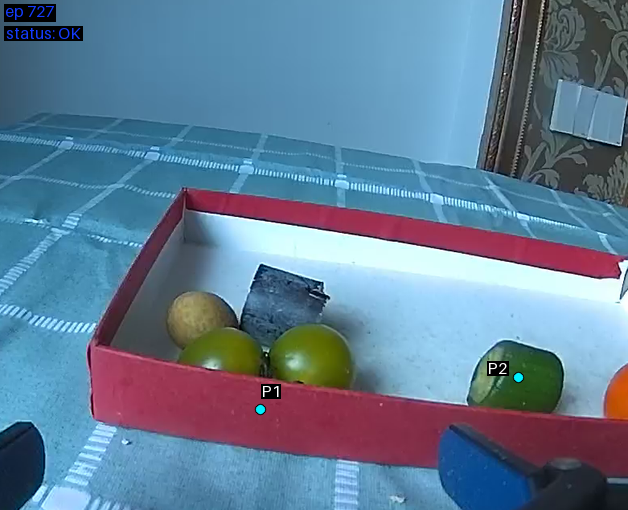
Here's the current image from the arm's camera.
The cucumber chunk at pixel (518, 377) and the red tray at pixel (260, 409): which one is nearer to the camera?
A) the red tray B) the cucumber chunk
A
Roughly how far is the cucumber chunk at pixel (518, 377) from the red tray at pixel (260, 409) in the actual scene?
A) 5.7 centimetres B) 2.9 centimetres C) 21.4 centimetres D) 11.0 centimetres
D
